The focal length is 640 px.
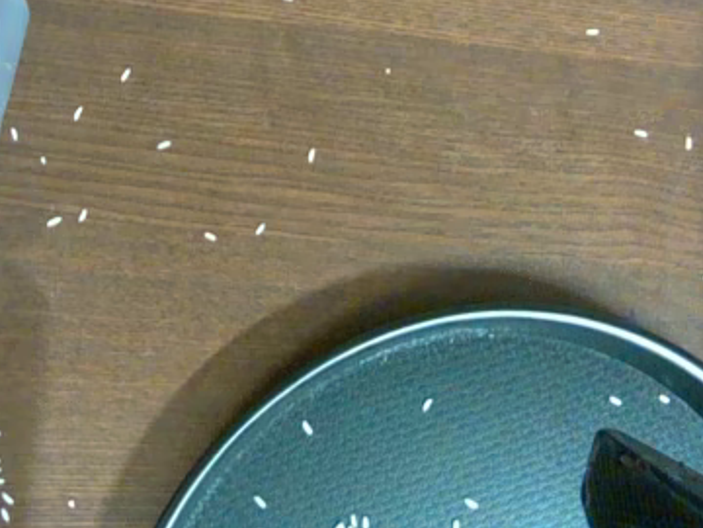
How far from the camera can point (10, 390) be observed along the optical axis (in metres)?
0.273

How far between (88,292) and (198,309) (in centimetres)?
5.1

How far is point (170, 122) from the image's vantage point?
11.49 inches

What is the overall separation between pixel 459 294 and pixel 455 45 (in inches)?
4.95

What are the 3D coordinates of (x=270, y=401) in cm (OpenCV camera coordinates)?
(-3.7, 6.1, 28.1)

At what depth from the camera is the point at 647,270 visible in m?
0.347

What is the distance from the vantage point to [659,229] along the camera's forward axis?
34.9 centimetres

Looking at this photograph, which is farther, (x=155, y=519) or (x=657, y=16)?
(x=657, y=16)

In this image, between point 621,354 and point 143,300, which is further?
point 621,354

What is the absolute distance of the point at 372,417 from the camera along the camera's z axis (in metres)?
0.308

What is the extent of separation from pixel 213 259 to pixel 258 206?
3.3 centimetres

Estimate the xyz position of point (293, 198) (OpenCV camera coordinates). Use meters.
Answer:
(-0.029, -0.032, 0.305)

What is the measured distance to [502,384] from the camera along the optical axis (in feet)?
1.059

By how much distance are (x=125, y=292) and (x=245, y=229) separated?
63 mm

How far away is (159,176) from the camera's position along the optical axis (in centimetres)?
29.0

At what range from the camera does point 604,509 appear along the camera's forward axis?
97 mm

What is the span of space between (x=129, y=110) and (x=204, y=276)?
0.086 metres

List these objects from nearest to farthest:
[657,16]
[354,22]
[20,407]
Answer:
[20,407] → [354,22] → [657,16]

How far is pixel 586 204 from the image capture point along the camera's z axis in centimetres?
34.0

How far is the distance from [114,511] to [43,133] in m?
0.177

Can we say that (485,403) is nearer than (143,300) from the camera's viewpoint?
No

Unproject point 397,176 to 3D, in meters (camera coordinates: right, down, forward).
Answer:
(0.022, -0.043, 0.317)

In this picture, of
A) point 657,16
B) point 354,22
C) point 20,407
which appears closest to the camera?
point 20,407
